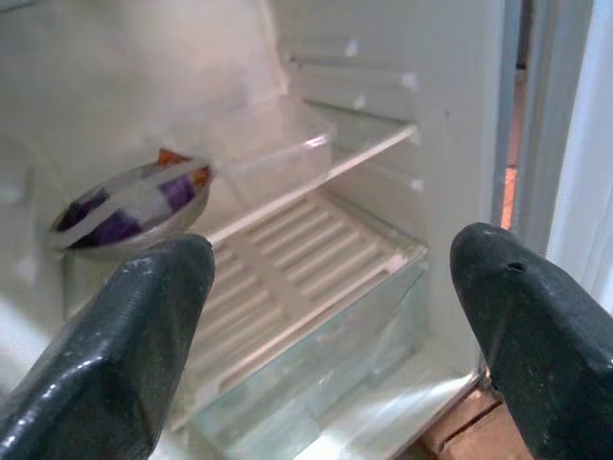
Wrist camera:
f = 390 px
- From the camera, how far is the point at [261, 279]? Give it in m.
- 0.509 meters
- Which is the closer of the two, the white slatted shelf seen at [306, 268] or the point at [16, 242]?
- The point at [16, 242]
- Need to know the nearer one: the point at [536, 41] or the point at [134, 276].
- The point at [134, 276]
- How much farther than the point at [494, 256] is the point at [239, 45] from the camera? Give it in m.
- 0.451 meters
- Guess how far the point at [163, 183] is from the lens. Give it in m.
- 0.367 meters
